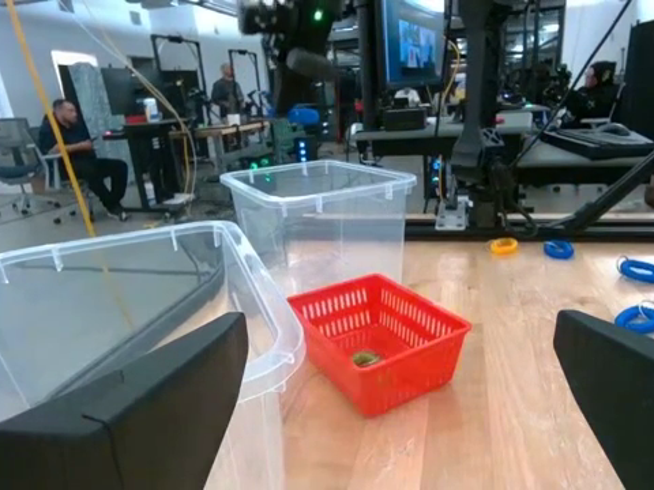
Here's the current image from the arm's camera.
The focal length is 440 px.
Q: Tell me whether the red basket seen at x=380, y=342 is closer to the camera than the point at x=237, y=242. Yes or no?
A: No
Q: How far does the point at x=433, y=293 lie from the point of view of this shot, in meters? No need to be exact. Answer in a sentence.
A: The camera sees the point at x=433, y=293 at a depth of 0.54 m.
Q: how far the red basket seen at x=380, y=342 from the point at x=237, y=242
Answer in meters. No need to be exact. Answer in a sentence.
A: The straight-line distance between the red basket seen at x=380, y=342 and the point at x=237, y=242 is 0.19 m.
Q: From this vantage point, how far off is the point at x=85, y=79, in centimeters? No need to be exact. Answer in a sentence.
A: Relative to the camera, the point at x=85, y=79 sits at a depth of 362 cm.
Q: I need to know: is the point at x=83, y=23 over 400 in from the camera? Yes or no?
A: No
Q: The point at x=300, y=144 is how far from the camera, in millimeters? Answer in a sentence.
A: Along the camera's viewing axis, the point at x=300, y=144 is 3960 mm out.
